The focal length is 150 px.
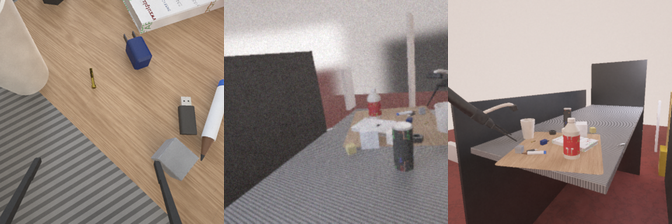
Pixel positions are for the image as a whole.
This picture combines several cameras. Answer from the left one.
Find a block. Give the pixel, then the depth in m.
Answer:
(175, 158), 0.143 m

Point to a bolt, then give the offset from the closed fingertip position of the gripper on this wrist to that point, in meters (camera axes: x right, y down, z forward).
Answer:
[92, 79], offset (-0.013, -0.084, 0.065)

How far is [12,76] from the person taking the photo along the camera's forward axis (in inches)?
5.63

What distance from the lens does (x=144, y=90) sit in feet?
0.634

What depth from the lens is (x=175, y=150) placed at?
14.5 centimetres

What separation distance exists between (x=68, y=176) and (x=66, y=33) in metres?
0.194

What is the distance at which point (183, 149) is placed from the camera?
0.145 m

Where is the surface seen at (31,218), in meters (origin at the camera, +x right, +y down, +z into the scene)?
(-0.085, 0.111, 0.156)

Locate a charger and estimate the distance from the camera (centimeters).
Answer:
(138, 51), 18.2 centimeters

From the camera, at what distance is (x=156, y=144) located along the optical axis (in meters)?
0.175

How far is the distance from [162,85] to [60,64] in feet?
0.461

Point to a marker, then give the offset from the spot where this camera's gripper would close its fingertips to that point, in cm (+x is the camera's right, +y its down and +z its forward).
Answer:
(215,115), offset (13.0, -3.7, 4.2)

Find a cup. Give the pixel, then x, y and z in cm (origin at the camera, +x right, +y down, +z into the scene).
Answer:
(1, 47), at (-8.4, -4.9, 11.2)

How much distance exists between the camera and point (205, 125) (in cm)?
17.3

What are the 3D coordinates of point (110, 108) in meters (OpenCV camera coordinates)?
(-0.003, -0.005, 0.187)

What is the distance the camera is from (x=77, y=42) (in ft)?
0.702

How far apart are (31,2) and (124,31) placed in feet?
0.514

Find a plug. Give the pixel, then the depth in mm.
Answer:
(186, 117), 174 mm

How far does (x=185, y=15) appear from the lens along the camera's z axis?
8.49 inches
